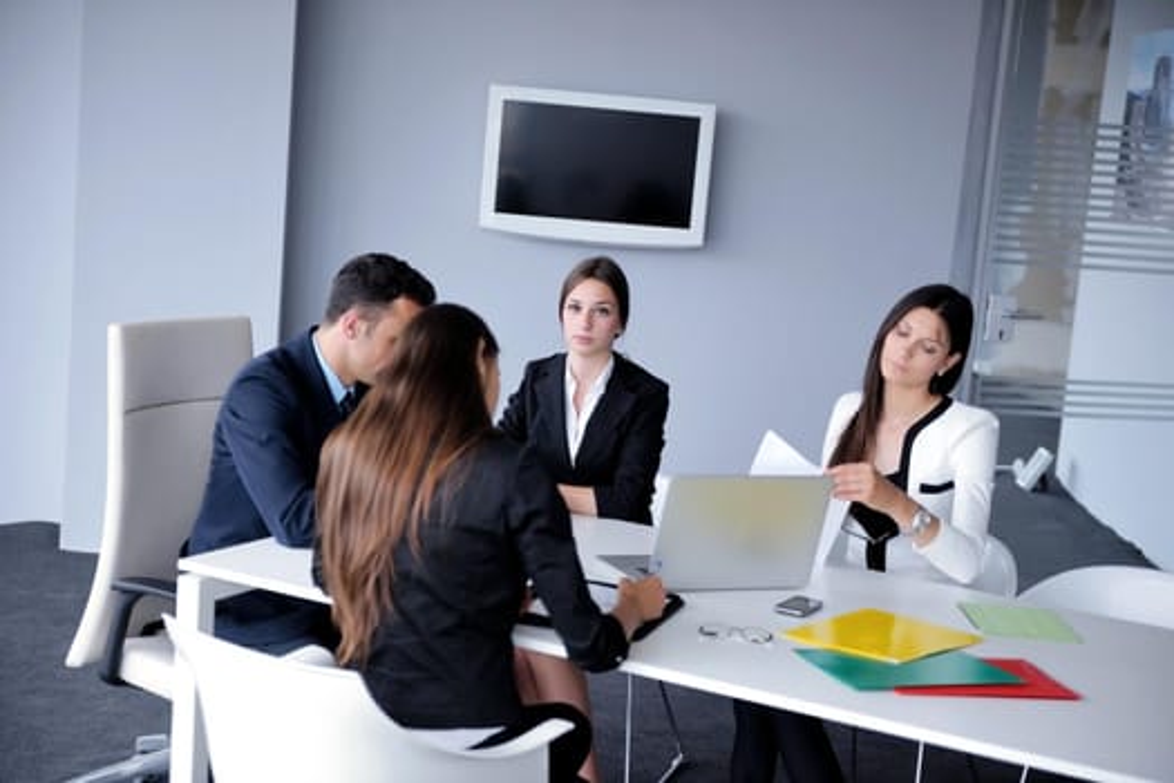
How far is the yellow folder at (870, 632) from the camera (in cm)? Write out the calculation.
Endpoints: (785, 632), (979, 642)
Actual size ≈ 35.9 cm
Size in pixels = √((979 - 785)² + (642 - 632)²) = 194 px
Focal length ≈ 1380 px
Depth = focal length × actual size / size in pixels = 1380 × 35.9 / 194 = 255.4 cm
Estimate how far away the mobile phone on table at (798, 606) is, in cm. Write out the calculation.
Endpoints: (776, 603), (820, 610)
Actual size ≈ 8.6 cm
Size in pixels = √((820 - 776)² + (610 - 603)²) = 45 px
Depth = focal length × actual size / size in pixels = 1380 × 8.6 / 45 = 263.7 cm
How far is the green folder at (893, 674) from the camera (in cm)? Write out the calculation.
Endpoints: (796, 650), (1019, 682)
Actual size ≈ 38.8 cm
Size in pixels = √((1019 - 796)² + (682 - 650)²) = 225 px
Depth = focal length × actual size / size in pixels = 1380 × 38.8 / 225 = 238.0 cm
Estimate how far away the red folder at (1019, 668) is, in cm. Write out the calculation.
Endpoints: (896, 689), (1080, 695)
Actual size ≈ 31.3 cm
Size in pixels = √((1080 - 896)² + (695 - 689)²) = 184 px
Depth = focal length × actual size / size in pixels = 1380 × 31.3 / 184 = 234.8 cm
